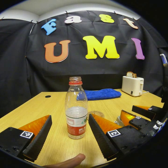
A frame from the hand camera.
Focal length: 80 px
Question: the depth at the spot at pixel x=102, y=53? No need to be exact. Say it as you would aloud.
Answer: Six hundred twenty-two millimetres.

Question: the spot at pixel x=36, y=101 vs the spot at pixel x=86, y=136, which is further away
Answer: The spot at pixel x=36, y=101.

Question: how far is it the spot at pixel x=52, y=85 to the spot at pixel x=102, y=53
No need to be exact. Say it as you would aloud.
Answer: Five hundred ninety-four millimetres.

Question: the depth at the spot at pixel x=52, y=85? No need to be exact. Say it as you would aloud.
Answer: Six hundred seventy-three millimetres.

